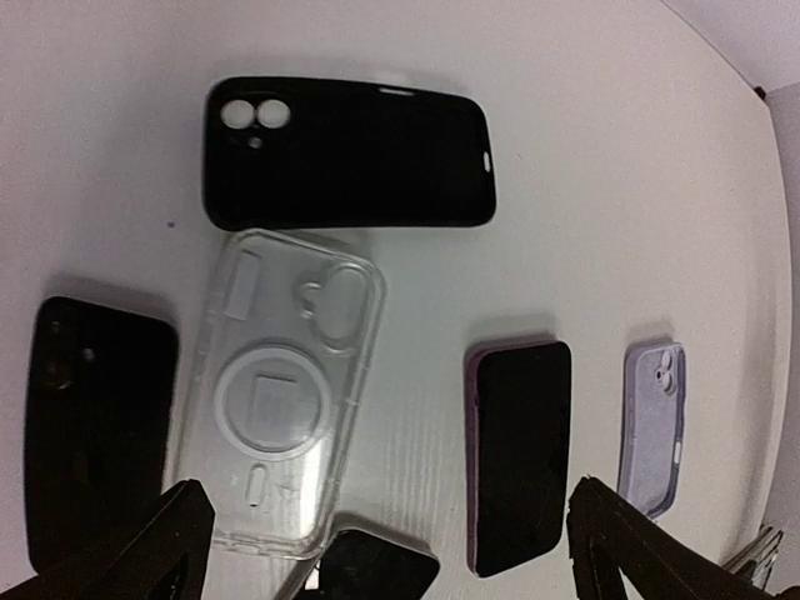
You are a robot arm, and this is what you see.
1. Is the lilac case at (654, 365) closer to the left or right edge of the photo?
Right
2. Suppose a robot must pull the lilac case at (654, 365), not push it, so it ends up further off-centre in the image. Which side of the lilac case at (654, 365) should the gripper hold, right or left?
Right
